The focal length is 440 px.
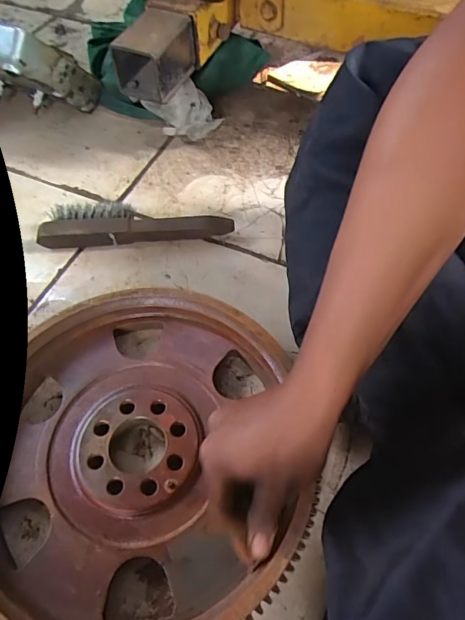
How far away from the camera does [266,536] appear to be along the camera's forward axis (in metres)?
0.32

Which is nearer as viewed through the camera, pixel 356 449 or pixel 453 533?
pixel 453 533

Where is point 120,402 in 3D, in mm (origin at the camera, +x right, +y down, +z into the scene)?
(-106, 87, 412)

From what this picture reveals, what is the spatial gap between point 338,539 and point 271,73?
69.1 cm

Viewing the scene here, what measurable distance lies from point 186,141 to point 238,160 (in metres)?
0.08

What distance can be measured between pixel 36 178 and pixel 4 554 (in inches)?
18.35

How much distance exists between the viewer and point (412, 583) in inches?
9.84

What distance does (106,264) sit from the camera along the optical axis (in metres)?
0.53

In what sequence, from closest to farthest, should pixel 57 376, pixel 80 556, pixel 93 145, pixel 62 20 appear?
pixel 80 556 < pixel 57 376 < pixel 93 145 < pixel 62 20

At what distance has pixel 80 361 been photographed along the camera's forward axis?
0.44m

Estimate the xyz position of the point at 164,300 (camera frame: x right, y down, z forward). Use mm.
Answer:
(-70, -9, 449)

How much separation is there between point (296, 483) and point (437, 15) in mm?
559

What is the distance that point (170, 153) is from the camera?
0.64 m

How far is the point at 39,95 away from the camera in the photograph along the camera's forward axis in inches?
25.35

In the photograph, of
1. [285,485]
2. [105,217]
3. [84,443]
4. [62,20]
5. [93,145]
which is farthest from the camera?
[62,20]

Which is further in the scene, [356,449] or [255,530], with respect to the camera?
[356,449]

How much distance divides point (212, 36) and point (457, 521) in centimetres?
59.7

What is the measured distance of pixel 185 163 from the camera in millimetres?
629

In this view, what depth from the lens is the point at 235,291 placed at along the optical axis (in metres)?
0.51

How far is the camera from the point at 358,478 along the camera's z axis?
0.34 metres

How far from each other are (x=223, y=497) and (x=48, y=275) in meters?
0.34

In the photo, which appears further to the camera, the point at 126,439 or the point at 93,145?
the point at 93,145

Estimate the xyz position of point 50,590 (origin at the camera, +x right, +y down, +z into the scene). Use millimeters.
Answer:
(-139, 215, 335)
